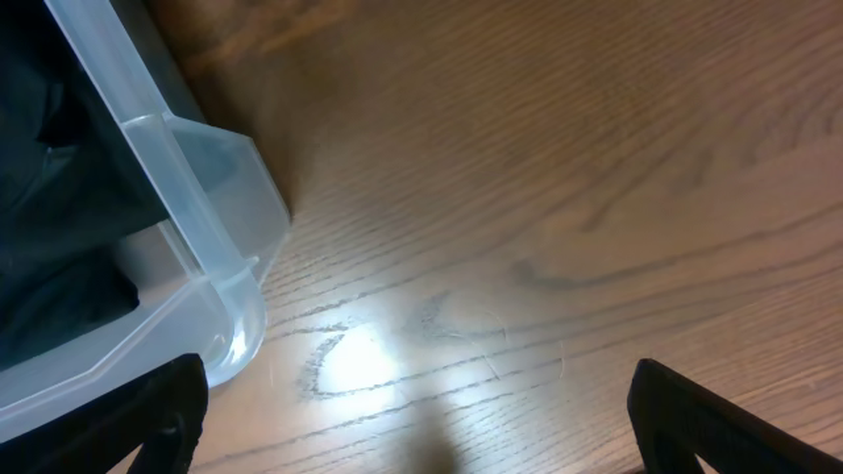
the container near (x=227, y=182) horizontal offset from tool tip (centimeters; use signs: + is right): -11.5
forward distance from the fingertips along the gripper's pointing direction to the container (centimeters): 17.2
